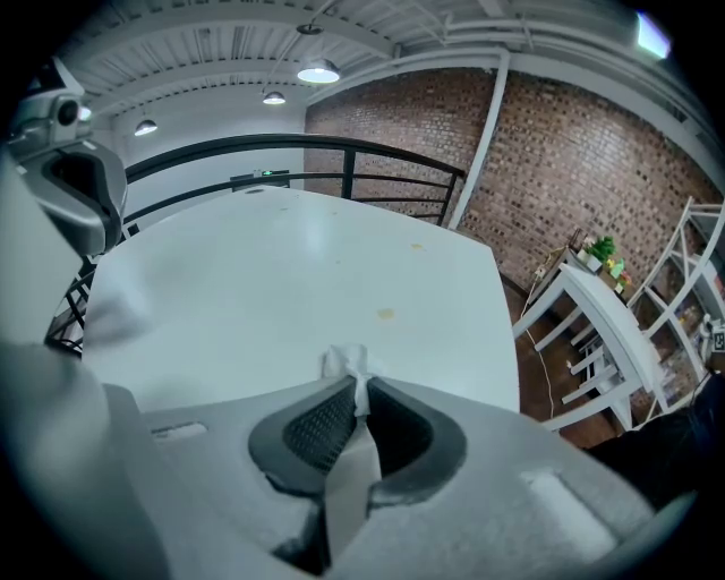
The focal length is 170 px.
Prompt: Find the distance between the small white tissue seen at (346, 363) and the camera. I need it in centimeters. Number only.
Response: 11.0

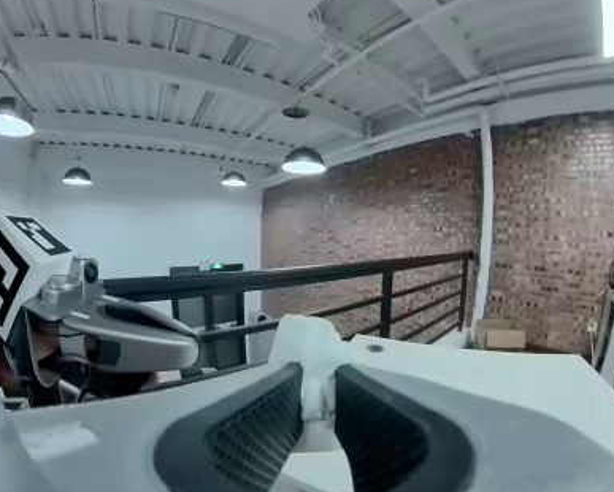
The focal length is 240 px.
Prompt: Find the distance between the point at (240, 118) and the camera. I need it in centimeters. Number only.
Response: 358.2

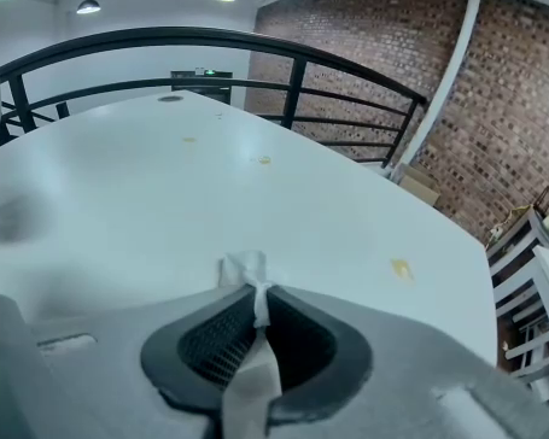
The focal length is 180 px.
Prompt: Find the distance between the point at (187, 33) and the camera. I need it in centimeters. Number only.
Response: 44.7

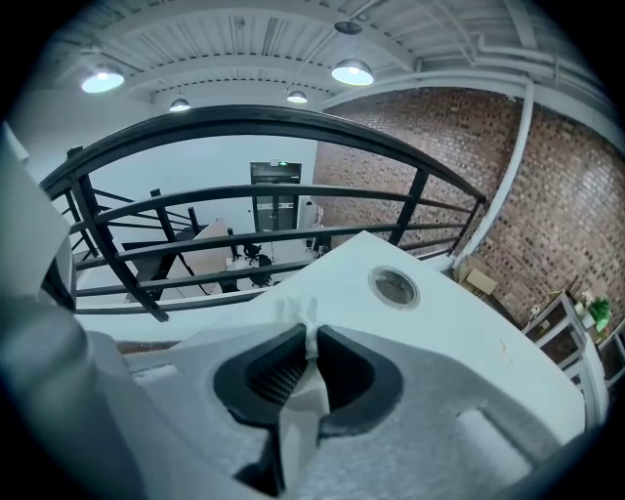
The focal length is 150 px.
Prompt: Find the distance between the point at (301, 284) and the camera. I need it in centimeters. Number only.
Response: 14.0

